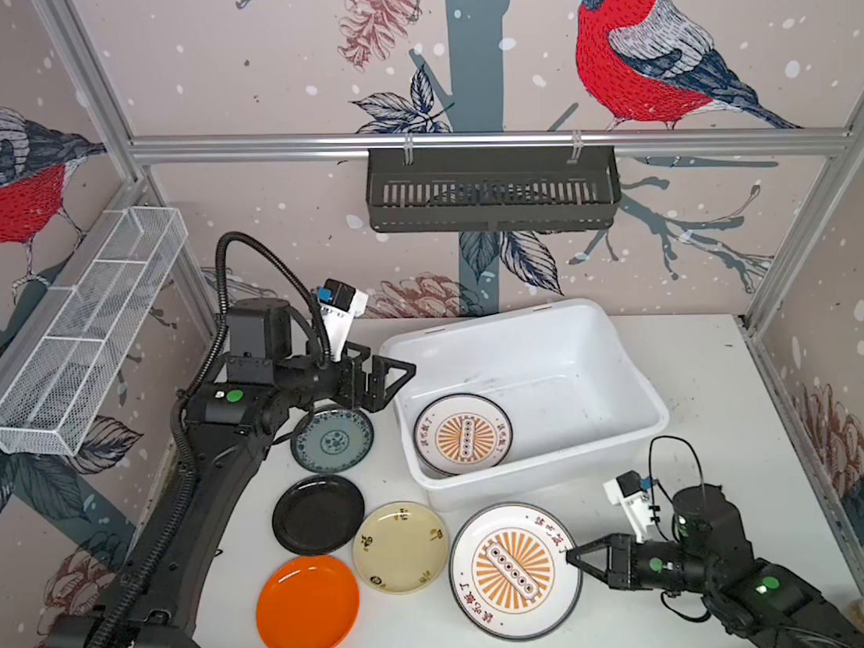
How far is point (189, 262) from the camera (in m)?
1.137
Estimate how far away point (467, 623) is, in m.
0.730
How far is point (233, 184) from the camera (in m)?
1.018
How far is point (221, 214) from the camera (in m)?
1.074
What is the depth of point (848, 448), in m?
0.976
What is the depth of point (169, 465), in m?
1.080
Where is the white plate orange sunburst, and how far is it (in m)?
(450, 461), 1.003 m
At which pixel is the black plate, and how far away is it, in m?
(311, 515), 0.928 m
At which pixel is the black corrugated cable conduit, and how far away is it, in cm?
(143, 590), 42.1 cm
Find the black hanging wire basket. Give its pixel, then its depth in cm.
(574, 189), 95.4 cm
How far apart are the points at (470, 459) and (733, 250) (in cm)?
67.9
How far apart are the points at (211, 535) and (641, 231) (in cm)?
94.5
